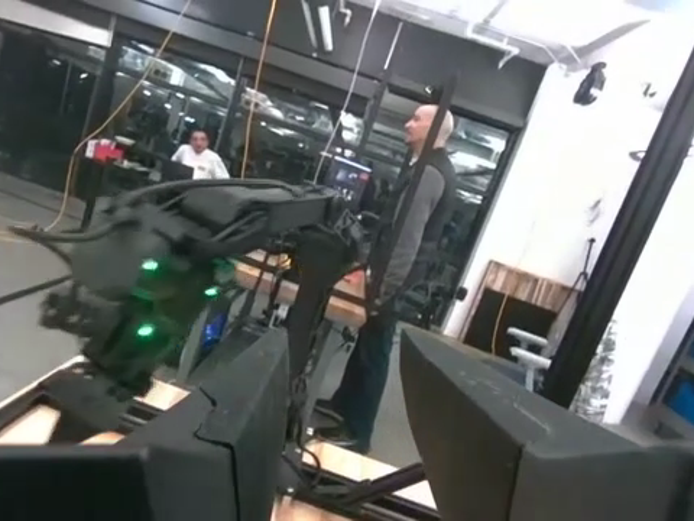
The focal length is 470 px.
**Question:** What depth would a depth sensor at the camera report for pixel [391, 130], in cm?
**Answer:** 473.9

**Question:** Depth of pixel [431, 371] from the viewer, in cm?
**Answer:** 8.7

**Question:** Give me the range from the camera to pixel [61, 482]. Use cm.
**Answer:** 3.3

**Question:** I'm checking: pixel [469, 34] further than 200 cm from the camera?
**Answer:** yes

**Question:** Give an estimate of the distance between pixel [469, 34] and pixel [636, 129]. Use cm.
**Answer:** 173.0

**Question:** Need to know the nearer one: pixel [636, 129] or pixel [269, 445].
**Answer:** pixel [269, 445]

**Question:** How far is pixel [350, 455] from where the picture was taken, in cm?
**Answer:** 88.6

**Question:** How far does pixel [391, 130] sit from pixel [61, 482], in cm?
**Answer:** 490.6

